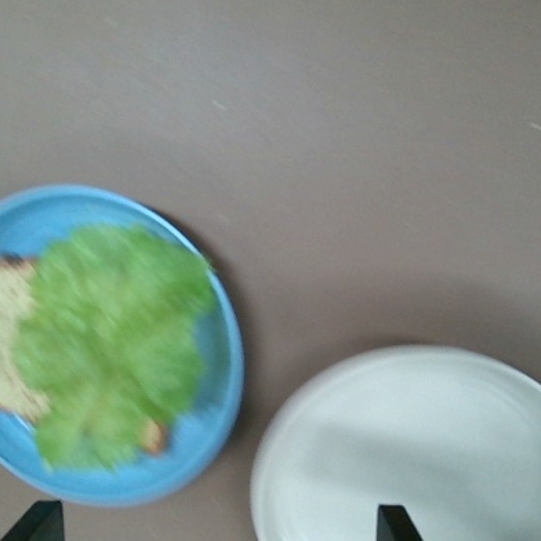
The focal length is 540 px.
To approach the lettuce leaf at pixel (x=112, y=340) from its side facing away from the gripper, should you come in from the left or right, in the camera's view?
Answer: left
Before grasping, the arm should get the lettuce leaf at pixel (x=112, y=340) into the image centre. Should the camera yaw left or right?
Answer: left
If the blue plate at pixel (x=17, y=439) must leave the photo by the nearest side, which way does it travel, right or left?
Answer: left
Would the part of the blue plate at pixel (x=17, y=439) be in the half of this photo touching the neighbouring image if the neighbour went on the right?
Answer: no
